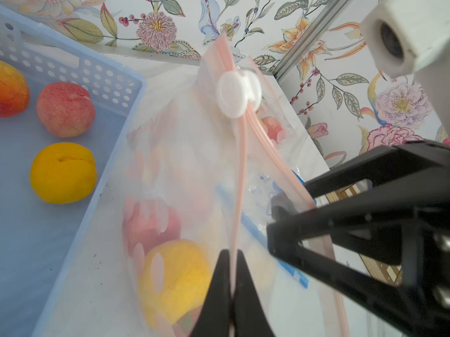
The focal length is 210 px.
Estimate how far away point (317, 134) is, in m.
0.73
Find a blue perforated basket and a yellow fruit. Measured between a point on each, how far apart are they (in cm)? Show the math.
Blue perforated basket: at (3, 237), depth ≈ 22.0 cm
Yellow fruit: at (62, 173), depth ≈ 22.8 cm
Gap in the image plane ≈ 8.3 cm
Depth gap = 22.8 − 22.0 = 0.8 cm
Distance = √(gap in the image plane² + depth gap²) = √(8.3² + 0.8²) = 8.3 cm
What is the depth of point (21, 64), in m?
0.30
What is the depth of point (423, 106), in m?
0.52
